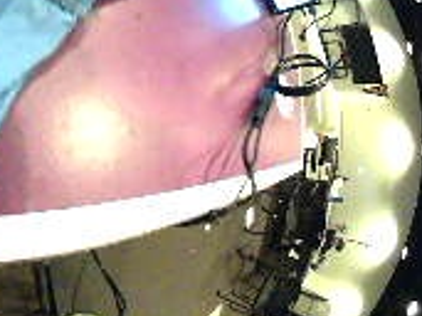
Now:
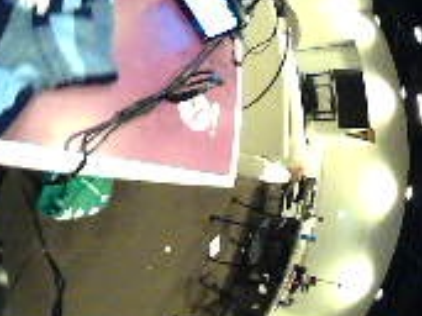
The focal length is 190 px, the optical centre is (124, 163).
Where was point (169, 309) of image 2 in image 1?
[211, 285]
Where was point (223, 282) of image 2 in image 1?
[258, 252]
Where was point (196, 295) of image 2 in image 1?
[235, 267]
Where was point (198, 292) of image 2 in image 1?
[237, 264]
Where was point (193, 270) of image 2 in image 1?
[232, 244]
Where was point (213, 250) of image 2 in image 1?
[248, 221]
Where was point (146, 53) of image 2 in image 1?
[247, 30]
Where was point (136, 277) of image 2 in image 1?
[181, 259]
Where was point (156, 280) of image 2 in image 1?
[199, 258]
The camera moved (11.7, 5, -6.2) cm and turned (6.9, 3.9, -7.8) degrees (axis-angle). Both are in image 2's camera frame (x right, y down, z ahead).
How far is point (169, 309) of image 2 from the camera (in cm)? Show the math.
In image 1: (211, 285)
Lens distortion: too large to triangulate
Estimated depth ~ 132.1 cm
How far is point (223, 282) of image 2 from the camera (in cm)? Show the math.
In image 1: (258, 252)
Lens distortion: too large to triangulate
Estimated depth ~ 178.2 cm
